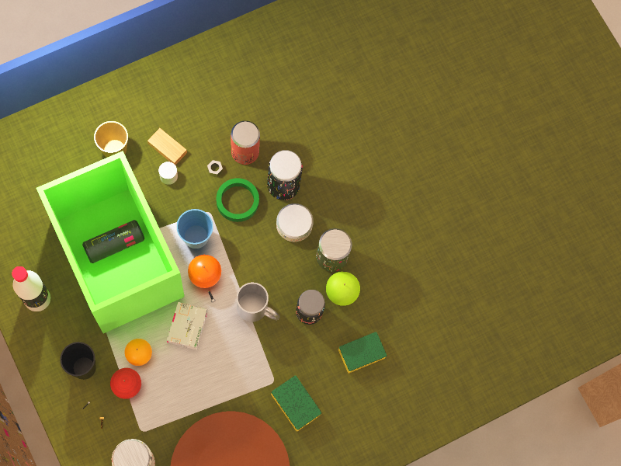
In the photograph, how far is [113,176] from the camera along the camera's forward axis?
103.94 inches

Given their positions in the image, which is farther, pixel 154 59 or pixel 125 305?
pixel 154 59

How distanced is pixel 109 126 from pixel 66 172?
0.495 feet

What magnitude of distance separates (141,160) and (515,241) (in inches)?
35.47

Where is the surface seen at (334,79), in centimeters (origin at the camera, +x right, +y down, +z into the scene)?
(5.9, -37.2, 287.5)

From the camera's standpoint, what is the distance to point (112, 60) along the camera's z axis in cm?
279.7

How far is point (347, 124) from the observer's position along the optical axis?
2.844m

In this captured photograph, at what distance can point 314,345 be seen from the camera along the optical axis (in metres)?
2.687

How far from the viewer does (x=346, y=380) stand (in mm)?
2669

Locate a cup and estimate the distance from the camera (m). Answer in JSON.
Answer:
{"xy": [195, 227], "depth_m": 2.744}

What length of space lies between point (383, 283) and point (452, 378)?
26.6cm

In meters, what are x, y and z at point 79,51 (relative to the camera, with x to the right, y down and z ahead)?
(-0.522, -0.410, 2.676)

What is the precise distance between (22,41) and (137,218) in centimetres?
137.6

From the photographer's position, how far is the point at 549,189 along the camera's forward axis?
2.828 meters

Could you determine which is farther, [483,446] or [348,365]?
[483,446]

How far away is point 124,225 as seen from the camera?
2.689 m

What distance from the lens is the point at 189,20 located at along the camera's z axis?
279.8 cm

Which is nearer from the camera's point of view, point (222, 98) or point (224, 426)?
point (224, 426)
